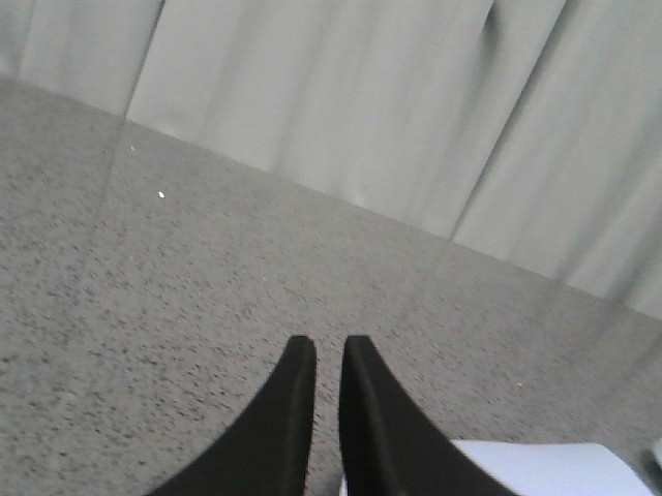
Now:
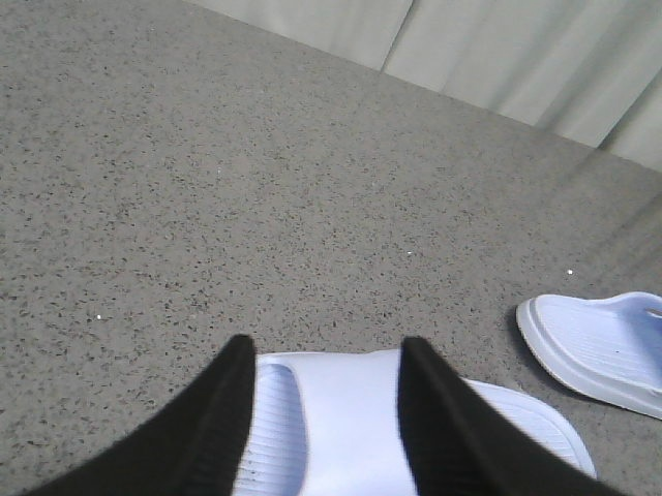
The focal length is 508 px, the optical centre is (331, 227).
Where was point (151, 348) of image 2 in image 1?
hidden
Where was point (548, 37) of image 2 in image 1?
[604, 213]
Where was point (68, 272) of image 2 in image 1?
[204, 352]
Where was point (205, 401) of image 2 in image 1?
on the gripper
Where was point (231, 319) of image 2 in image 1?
hidden
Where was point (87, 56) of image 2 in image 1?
[210, 204]
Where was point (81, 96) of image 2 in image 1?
[207, 228]
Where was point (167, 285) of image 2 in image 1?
hidden
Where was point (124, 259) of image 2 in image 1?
[252, 349]
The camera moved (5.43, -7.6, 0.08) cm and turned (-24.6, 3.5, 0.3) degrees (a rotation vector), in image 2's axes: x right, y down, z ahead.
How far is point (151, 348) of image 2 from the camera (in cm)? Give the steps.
Same point in image 1: hidden, so can't triangulate
Estimated depth: about 26.3 cm
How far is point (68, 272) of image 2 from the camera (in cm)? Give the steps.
Same point in image 1: (204, 352)
Lens distortion: small
With the camera's turn undone = (204, 352) rotated by (24.6, -3.5, -0.3) degrees = (172, 131)
Disparity in y = 131 - 272 = -141 px
Pixels from centre = 131 - 227 = -96 px
Depth = (focal length * move down - pixels from centre * move ahead) / disparity = (508 * (-7.6) - (-96) * 0.08) / (-141) = (-3860.8 - (-7.68)) / (-141) = -3853.12 / (-141) = 27.3 cm
